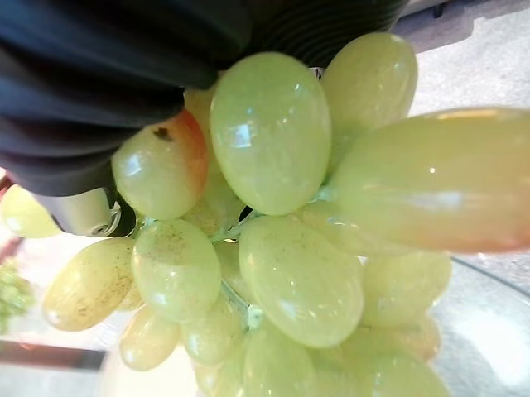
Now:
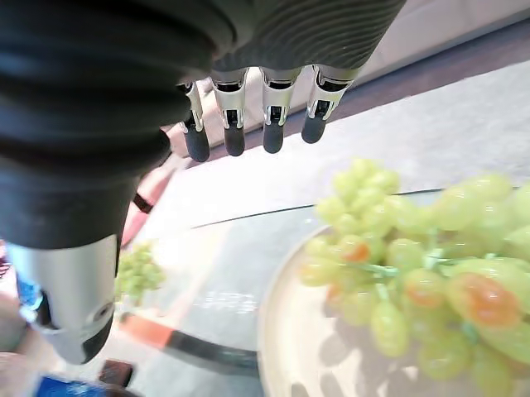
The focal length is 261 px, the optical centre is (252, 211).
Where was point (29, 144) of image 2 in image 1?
on the gripper
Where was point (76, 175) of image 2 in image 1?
on the gripper
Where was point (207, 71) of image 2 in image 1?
on the gripper
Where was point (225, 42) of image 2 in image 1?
on the gripper
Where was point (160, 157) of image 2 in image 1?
on the gripper
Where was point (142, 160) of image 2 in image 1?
on the gripper
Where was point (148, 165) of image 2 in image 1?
on the gripper
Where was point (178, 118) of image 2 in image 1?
on the gripper
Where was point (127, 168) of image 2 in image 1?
on the gripper
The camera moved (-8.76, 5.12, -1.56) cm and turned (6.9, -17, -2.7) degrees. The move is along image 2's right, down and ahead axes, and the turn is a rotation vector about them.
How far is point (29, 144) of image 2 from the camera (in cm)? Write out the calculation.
In image 1: it moves with the camera, so can't triangulate
Depth by eye ≈ 5.4 cm
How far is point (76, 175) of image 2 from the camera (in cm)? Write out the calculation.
In image 1: it moves with the camera, so can't triangulate
Depth by eye ≈ 5.4 cm
